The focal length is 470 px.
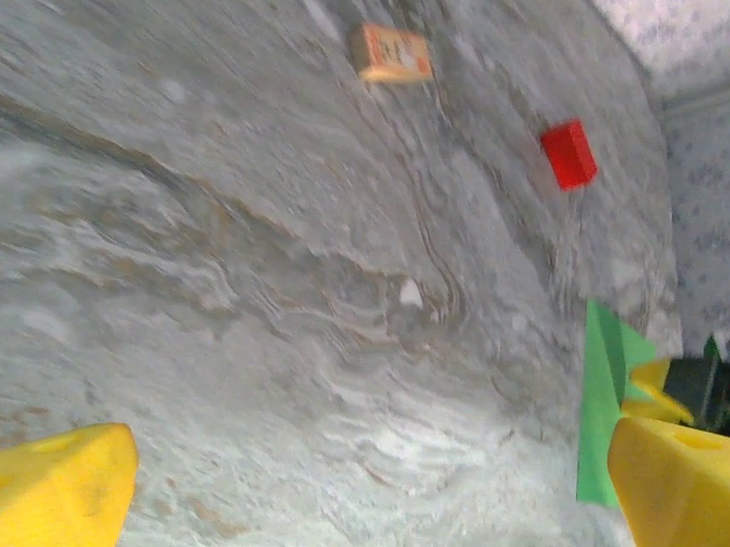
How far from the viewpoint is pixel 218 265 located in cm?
22.3

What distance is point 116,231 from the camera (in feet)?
0.636

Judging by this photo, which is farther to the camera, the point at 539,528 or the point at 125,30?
the point at 539,528

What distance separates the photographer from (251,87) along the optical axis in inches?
9.67

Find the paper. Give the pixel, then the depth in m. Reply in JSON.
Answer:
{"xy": [600, 403], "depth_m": 0.482}

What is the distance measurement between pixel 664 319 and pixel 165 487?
66.9 cm

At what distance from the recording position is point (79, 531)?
0.077m

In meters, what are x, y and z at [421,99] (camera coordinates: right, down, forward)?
(0.041, -0.126, 0.340)

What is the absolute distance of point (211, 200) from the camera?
8.81 inches

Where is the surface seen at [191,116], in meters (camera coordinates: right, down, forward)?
(-0.082, -0.075, 0.222)

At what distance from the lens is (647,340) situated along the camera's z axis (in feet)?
1.945

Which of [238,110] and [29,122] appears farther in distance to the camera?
[238,110]

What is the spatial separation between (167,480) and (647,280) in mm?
625

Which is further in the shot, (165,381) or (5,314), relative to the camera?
(165,381)

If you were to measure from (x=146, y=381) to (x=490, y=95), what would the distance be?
0.350 m

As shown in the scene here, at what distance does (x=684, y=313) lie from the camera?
2.476 ft

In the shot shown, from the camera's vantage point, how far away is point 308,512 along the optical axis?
0.240 meters

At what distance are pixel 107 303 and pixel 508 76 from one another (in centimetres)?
38.8
